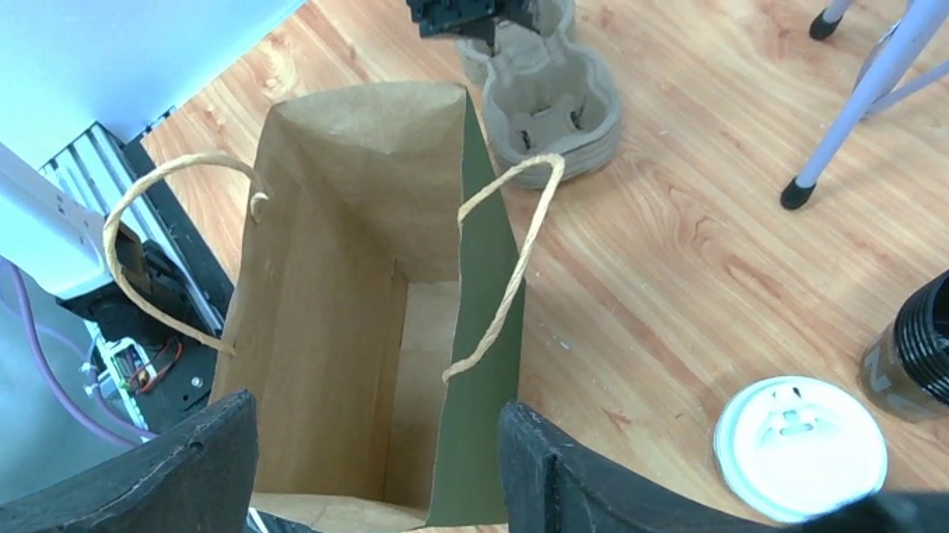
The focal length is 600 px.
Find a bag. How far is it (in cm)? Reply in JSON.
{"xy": [374, 283], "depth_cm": 48.9}
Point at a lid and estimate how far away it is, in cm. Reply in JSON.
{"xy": [799, 439], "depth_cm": 36.0}
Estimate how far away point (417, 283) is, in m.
0.568
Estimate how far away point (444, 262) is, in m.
0.518
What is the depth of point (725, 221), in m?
0.508
